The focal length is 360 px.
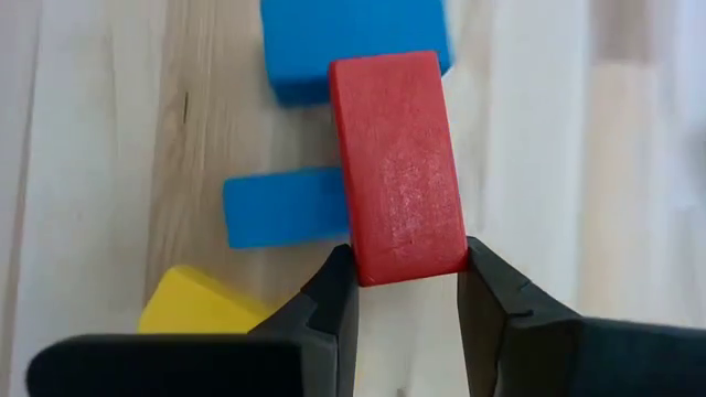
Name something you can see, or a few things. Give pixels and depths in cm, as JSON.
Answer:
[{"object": "red block", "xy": [397, 165], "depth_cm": 9.2}, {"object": "yellow block", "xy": [204, 303], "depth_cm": 12.2}]

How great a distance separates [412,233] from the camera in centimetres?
9.1

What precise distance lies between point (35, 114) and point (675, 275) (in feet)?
0.886

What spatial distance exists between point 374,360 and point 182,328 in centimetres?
7.3

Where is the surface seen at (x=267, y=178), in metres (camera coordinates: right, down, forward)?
(-0.032, -0.008, 0.126)

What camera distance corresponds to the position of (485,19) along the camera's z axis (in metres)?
0.151

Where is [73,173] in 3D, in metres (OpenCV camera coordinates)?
(-0.106, -0.010, 0.132)

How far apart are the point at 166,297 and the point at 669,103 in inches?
8.76

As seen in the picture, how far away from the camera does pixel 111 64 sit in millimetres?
134

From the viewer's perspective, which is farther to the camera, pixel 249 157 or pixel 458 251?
pixel 249 157

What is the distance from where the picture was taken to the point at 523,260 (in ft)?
0.493

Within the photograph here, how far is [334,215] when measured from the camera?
0.124 metres

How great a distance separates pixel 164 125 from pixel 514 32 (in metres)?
0.148

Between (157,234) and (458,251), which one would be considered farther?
(157,234)

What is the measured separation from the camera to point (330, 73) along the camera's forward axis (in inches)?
3.73

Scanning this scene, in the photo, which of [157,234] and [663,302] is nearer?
[157,234]

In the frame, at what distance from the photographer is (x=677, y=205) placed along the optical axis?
15.9 cm

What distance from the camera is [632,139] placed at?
0.157 m
